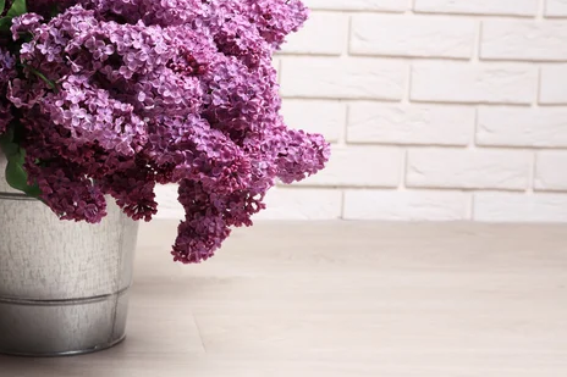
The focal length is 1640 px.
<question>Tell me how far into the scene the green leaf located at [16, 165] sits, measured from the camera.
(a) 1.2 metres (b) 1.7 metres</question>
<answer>(b) 1.7 metres</answer>
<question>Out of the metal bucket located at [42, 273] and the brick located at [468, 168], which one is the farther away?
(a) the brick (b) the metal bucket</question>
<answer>(a) the brick</answer>
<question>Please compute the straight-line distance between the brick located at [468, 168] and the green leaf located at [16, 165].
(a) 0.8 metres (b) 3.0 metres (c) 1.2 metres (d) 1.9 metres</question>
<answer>(c) 1.2 metres</answer>
